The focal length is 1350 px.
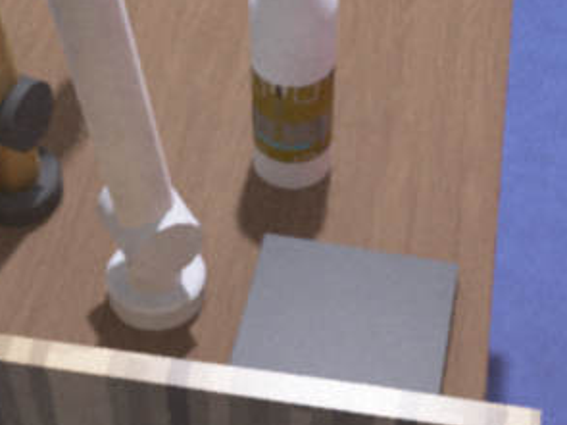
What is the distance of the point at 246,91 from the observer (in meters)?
1.59

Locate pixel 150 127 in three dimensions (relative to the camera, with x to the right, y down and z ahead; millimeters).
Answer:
(-117, -75, 1190)

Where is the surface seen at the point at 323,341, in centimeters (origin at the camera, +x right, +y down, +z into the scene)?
(3.9, 12.6, 133.1)

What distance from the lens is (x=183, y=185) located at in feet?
4.91

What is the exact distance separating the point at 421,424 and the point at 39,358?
256 mm

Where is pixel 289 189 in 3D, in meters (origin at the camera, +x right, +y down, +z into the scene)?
(0.006, -0.025, 1.494)

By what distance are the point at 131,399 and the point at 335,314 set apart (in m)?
0.47

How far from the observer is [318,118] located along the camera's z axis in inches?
56.07

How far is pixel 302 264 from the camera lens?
139.4cm

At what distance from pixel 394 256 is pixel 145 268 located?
27.0 centimetres

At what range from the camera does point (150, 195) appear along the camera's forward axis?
4.074 ft

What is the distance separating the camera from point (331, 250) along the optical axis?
140.6 centimetres

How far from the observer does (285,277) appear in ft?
4.54

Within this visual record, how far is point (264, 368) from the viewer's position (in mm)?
1311

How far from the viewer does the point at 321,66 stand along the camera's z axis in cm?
137.1
